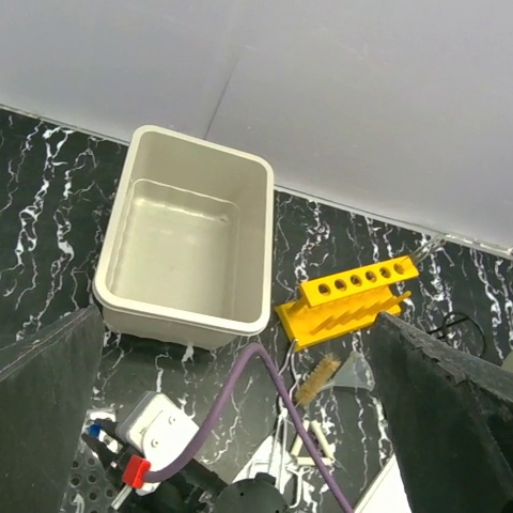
<question>Suppose the picture is shown in a mirror. Does the triangle then appear on the left?</question>
<answer>yes</answer>
<question>In which direction, right or left, would the yellow tube rack seen at x=346, y=299 travel across the frame if it were taken away from the middle?</question>
<answer>right</answer>
